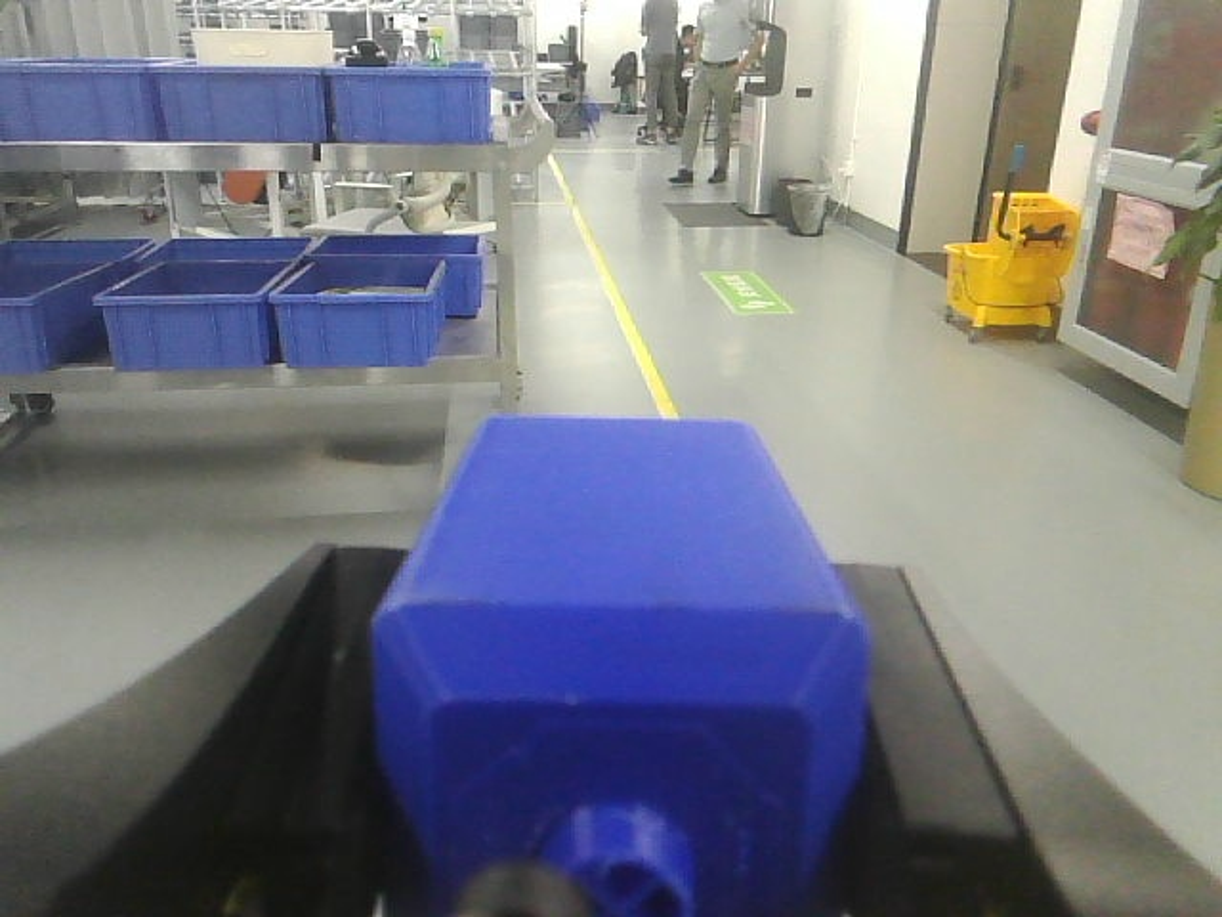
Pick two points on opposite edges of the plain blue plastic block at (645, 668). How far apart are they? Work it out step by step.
Physical span ≈ 4.1 cm
Edge pixels: (374, 662), (866, 673)
Apparent span = sqrt((866 - 374)^2 + (673 - 662)^2) = 492 px
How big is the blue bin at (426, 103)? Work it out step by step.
Physical span ≈ 33.1 cm
Edge pixels: (333, 103), (489, 103)
Apparent span = 489 - 333 = 156 px
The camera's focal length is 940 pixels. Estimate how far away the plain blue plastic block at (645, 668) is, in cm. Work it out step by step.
Depth = focal length * physical span / apparent span = 940 * 4.1 / 492 = 7.8 cm
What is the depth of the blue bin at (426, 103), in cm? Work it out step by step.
Depth = focal length * physical span / apparent span = 940 * 33.1 / 156 = 199.4 cm
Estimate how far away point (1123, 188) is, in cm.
299.3
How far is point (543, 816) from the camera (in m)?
0.07
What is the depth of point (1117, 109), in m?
3.00
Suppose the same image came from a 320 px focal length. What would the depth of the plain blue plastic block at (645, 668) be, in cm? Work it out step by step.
Depth = focal length * physical span / apparent span = 320 * 4.1 / 492 = 2.7 cm
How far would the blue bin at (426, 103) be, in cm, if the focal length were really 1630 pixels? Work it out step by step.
Depth = focal length * physical span / apparent span = 1630 * 33.1 / 156 = 345.9 cm
